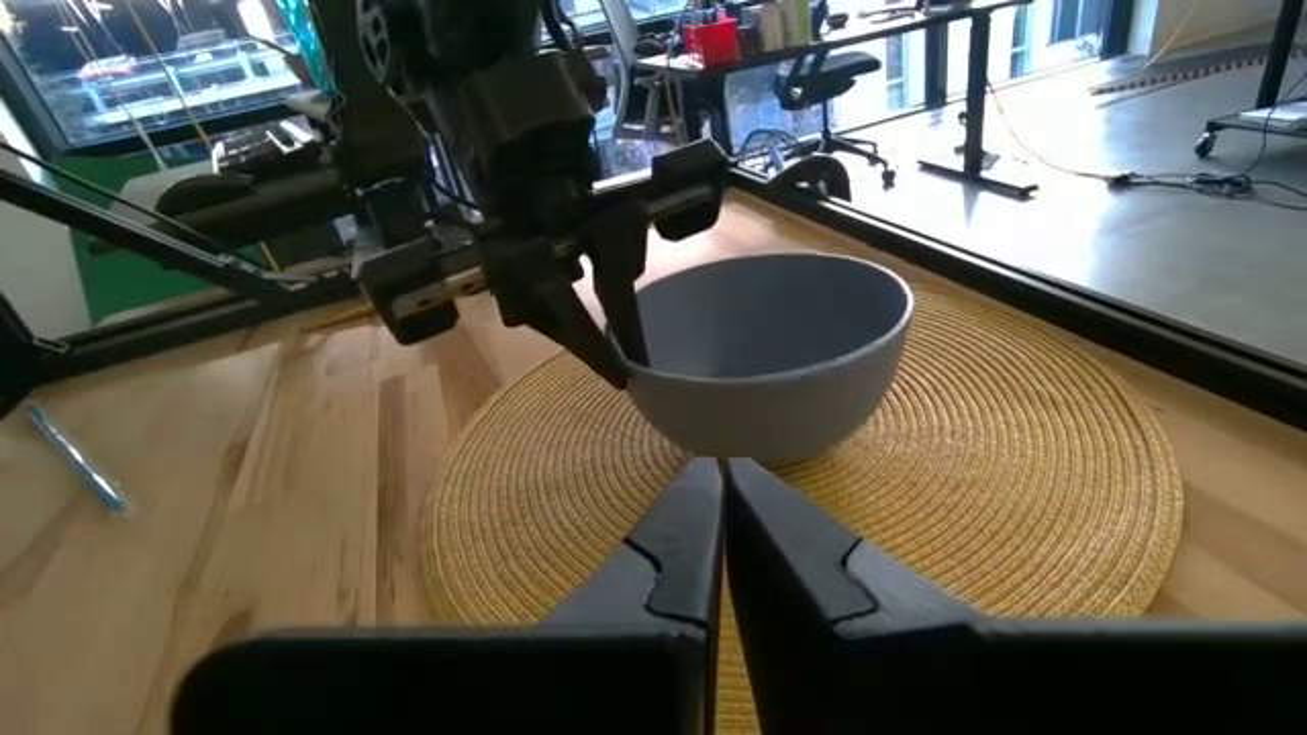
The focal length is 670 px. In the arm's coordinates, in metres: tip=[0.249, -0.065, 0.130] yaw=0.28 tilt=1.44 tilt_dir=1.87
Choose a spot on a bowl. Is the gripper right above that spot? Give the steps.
Bowl: pixel (772, 327)
Spot straight below the gripper: below the image
Gap right in the image: about 0.034 m
Gap up in the image: about 0.273 m
Image right, in the arm's axes = (cos(yaw), sin(yaw)) = (cos(0.28), sin(0.28)) = (0.961, 0.276)
Image up, in the arm's axes = (-sin(yaw), cos(yaw)) = (-0.276, 0.961)
Move = gap right * image right + gap up * image up = 0.034 * (0.961, 0.276) + 0.273 * (-0.276, 0.961) = (-0.043, 0.272) m
Goal = tip + move = (0.249, -0.065) + (-0.043, 0.272) = (0.206, 0.207) m
Length of the move = sqrt((-0.043)^2 + 0.272^2) = 0.275 m
Lined up (within 0.02 m)? 0.275 >= 0.02, so no
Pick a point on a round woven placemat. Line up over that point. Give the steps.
Round woven placemat: pixel (1005, 476)
Spot straight below the gripper: below the image
Gap right in the image: about 0.119 m
Gap up in the image: about 0.153 m
Image right, in the arm's axes = (cos(yaw), sin(yaw)) = (cos(0.28), sin(0.28)) = (0.961, 0.276)
Image up, in the arm's axes = (-sin(yaw), cos(yaw)) = (-0.276, 0.961)
Move = gap right * image right + gap up * image up = 0.119 * (0.961, 0.276) + 0.153 * (-0.276, 0.961) = (0.072, 0.180) m
Goal = tip + move = (0.249, -0.065) + (0.072, 0.180) = (0.321, 0.115) m
Length of the move = sqrt(0.072^2 + 0.180^2) = 0.194 m
Already lined up (within 0.02 m)? 0.194 >= 0.02, so no
